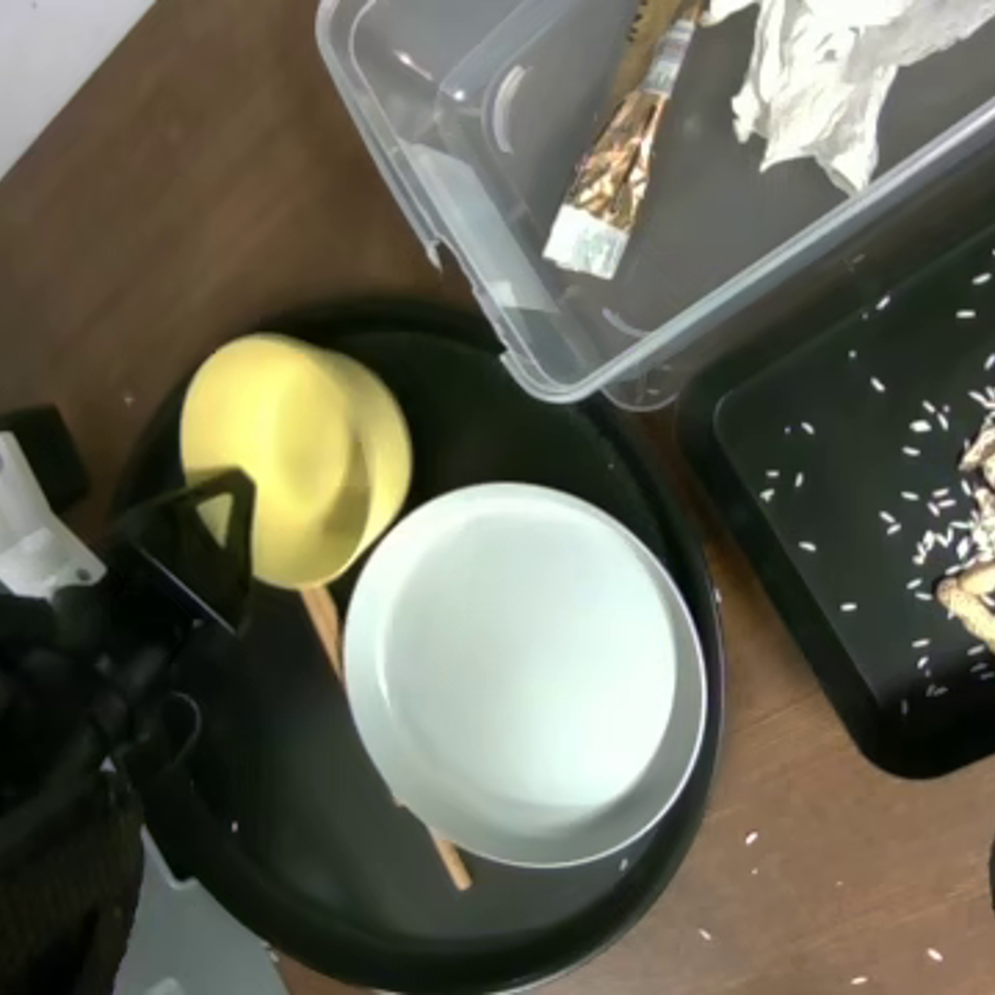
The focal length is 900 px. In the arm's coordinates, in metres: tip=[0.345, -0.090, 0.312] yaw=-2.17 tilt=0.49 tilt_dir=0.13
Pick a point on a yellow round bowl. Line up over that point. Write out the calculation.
Yellow round bowl: pixel (288, 410)
Spot straight below the gripper: (807, 528)
Error right in the picture ≈ -0.252 m
Error up in the picture ≈ 0.050 m
Picture right, in the arm's axes = (cos(yaw), sin(yaw)) = (cos(-2.17), sin(-2.17)) = (-0.564, -0.826)
Picture up, in the arm's axes = (-sin(yaw), cos(yaw)) = (0.826, -0.564)
Move = error right × picture right + error up × picture up = -0.252 × (-0.564, -0.826) + 0.050 × (0.826, -0.564) = (0.183, 0.180) m
Target = tip + move = (0.345, -0.090) + (0.183, 0.180) = (0.528, 0.090) m
Length of the move = √(0.183² + 0.180²) = 0.257 m
Lined up already (within 0.02 m)? 0.257 ≥ 0.02, so no
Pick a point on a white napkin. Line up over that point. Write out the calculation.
White napkin: pixel (836, 45)
Spot straight below the gripper: (807, 528)
Error right in the picture ≈ 0.008 m
Error up in the picture ≈ 0.193 m
Picture right, in the arm's axes = (cos(yaw), sin(yaw)) = (cos(-2.17), sin(-2.17)) = (-0.564, -0.826)
Picture up, in the arm's axes = (-sin(yaw), cos(yaw)) = (0.826, -0.564)
Move = error right × picture right + error up × picture up = 0.008 × (-0.564, -0.826) + 0.193 × (0.826, -0.564) = (0.155, -0.115) m
Target = tip + move = (0.345, -0.090) + (0.155, -0.115) = (0.500, -0.205) m
Length of the move = √(0.155² + (-0.115)²) = 0.193 m
Lined up already (within 0.02 m)? 0.193 ≥ 0.02, so no
